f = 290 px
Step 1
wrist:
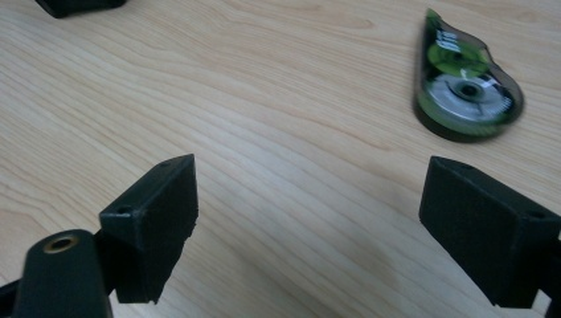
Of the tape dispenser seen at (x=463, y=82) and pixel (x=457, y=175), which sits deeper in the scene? the tape dispenser seen at (x=463, y=82)
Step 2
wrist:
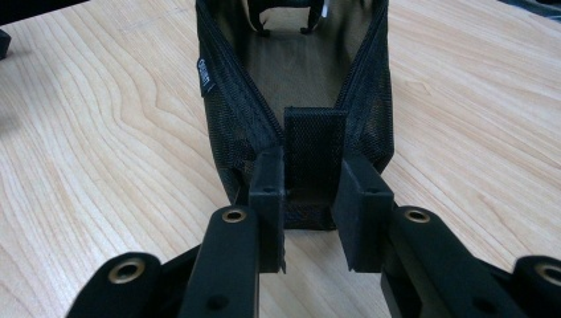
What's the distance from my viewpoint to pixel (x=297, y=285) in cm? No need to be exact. 14 cm
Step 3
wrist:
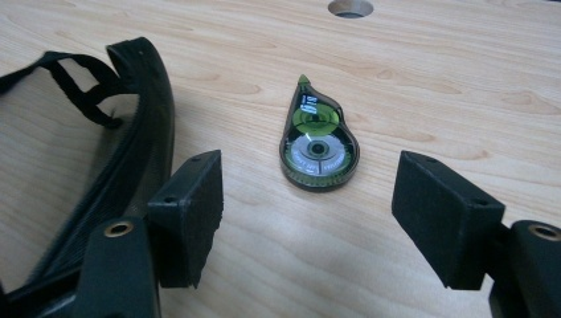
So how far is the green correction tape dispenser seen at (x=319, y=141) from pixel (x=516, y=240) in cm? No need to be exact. 12 cm
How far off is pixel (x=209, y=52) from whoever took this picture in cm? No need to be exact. 27 cm
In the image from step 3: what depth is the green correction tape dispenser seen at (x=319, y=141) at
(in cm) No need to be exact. 18 cm
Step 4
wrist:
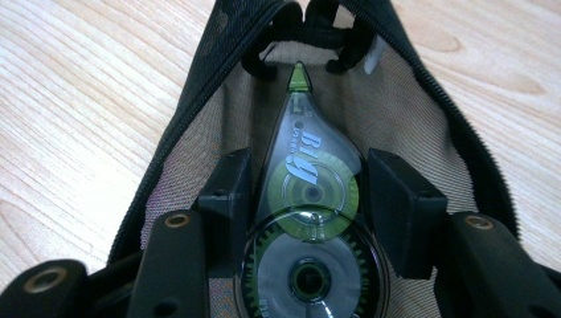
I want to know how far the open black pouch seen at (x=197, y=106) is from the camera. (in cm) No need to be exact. 8 cm
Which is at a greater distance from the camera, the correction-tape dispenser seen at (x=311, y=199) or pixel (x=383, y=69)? pixel (x=383, y=69)
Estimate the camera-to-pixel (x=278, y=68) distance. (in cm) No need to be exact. 17 cm
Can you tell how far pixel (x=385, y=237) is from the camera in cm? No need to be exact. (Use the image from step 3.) 15 cm
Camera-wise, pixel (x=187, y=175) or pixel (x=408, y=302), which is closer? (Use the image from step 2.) pixel (x=408, y=302)
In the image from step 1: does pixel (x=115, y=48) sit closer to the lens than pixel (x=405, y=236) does no
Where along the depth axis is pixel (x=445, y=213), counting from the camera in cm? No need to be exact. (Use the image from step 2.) 16 cm
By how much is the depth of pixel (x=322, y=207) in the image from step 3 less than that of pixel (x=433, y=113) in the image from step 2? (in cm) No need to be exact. 4 cm
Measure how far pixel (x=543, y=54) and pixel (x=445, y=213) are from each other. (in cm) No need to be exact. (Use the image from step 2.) 21 cm
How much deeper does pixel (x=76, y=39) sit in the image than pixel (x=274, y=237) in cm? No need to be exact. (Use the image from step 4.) 10 cm
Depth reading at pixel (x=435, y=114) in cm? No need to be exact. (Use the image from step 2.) 20 cm
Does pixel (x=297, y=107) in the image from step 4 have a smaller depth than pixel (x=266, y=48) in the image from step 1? yes
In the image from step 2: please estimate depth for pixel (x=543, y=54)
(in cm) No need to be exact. 25 cm
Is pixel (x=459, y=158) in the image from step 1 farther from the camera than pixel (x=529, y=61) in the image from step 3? no
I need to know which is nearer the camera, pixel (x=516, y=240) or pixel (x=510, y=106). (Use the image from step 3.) pixel (x=516, y=240)
